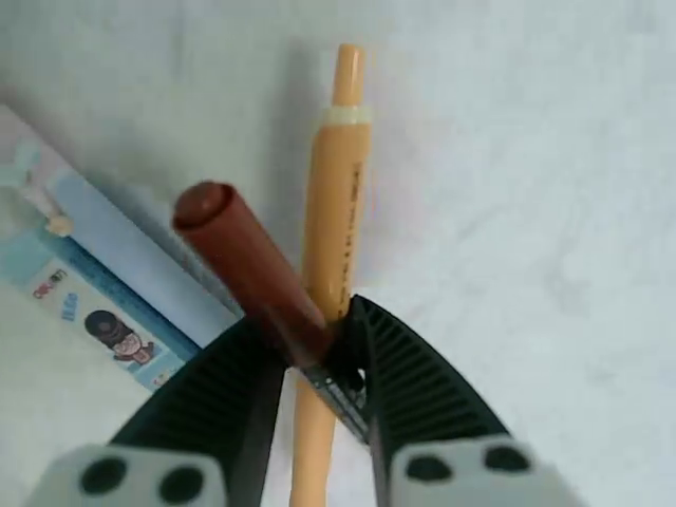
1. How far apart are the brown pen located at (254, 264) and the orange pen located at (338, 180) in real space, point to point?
Going straight from the brown pen located at (254, 264) to the orange pen located at (338, 180) covers 1.6 inches.
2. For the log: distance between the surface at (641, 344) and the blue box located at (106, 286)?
In the real scene, the surface at (641, 344) and the blue box located at (106, 286) are separated by 6.6 inches, point to point.
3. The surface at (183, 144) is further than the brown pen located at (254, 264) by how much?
The front-to-back separation from the brown pen located at (254, 264) back to the surface at (183, 144) is 1.7 inches.
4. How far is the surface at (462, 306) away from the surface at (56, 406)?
The segment joining the surface at (462, 306) and the surface at (56, 406) has a length of 5.6 inches.
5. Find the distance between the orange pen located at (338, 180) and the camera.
In camera coordinates, the orange pen located at (338, 180) has a depth of 4.7 inches.
